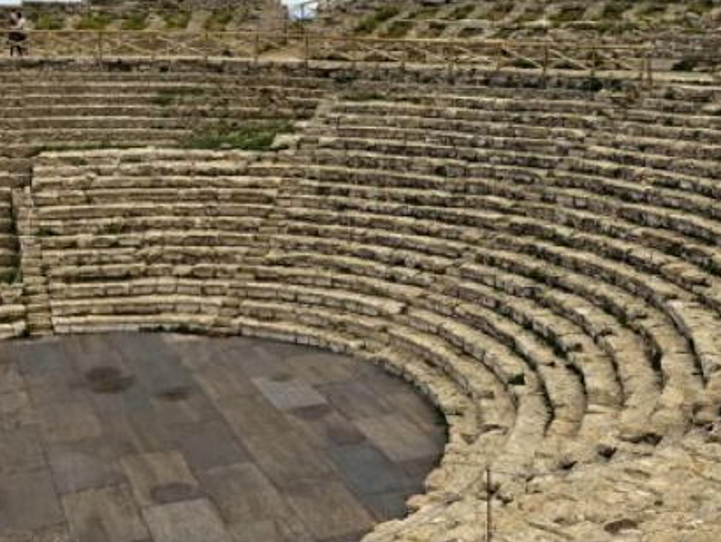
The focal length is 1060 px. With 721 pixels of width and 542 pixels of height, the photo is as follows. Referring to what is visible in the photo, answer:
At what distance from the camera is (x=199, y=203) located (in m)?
19.7

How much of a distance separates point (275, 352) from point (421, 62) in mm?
9519

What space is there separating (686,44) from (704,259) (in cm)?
1086

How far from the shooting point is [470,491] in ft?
33.7

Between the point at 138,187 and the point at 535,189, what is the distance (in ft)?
24.9

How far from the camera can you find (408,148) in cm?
1940

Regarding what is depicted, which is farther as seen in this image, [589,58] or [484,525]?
[589,58]

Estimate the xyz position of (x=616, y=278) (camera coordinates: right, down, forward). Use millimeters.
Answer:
(3366, 109, 13727)

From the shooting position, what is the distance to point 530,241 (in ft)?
51.2

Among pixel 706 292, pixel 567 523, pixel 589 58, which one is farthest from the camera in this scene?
pixel 589 58

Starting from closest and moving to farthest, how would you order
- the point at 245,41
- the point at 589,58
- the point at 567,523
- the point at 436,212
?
the point at 567,523, the point at 436,212, the point at 589,58, the point at 245,41

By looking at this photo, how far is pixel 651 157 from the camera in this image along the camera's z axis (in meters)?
16.1

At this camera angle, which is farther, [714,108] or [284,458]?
[714,108]

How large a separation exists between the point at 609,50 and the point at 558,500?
14.9 metres

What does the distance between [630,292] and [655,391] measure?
272 cm

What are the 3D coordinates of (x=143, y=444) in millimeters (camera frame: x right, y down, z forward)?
(-2521, 2015, 12780)

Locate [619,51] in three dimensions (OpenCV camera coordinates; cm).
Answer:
(553, -467, 2202)

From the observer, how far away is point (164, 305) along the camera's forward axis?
1751cm

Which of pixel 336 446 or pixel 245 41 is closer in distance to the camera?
pixel 336 446

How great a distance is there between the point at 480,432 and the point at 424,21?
20.7 metres

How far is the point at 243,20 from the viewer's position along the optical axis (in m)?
33.3

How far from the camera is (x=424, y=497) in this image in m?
10.9

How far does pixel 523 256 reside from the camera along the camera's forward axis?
50.6 ft
